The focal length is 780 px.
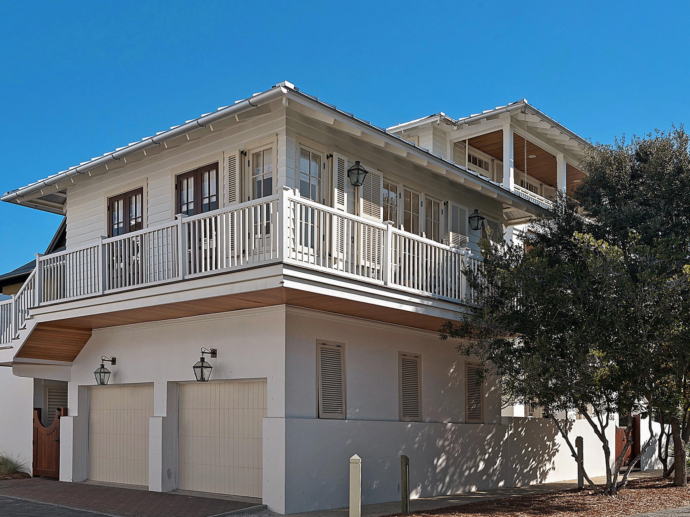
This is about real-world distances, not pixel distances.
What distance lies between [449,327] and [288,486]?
416cm

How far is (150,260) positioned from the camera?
1309 cm

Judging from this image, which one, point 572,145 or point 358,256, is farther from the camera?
point 572,145

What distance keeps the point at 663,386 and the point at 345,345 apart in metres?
5.48

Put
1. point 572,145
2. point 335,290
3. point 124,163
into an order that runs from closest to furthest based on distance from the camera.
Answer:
point 335,290
point 124,163
point 572,145

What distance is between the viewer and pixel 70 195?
17.0 metres

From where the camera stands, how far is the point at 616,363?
40.1 feet

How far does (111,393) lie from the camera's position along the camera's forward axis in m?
16.3

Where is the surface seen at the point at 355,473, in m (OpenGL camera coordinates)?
(0.14, -2.92, -10.53)

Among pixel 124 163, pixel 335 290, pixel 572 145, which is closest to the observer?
pixel 335 290

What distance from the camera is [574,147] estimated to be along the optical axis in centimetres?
2169

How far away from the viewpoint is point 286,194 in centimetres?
1121

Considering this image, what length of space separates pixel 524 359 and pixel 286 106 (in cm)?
554

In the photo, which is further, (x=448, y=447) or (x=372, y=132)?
(x=448, y=447)

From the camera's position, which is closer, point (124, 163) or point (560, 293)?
point (560, 293)

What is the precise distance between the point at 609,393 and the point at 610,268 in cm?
223

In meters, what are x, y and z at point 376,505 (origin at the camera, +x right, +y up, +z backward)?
(0.55, -4.28, -13.40)

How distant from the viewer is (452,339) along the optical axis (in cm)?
1624

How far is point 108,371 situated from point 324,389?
5021 millimetres

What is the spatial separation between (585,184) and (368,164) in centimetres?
423

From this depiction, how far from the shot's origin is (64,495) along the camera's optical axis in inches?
552

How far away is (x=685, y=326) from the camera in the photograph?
12495 millimetres

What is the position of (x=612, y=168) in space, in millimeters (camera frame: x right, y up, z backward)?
(5044, 1700, -14820)
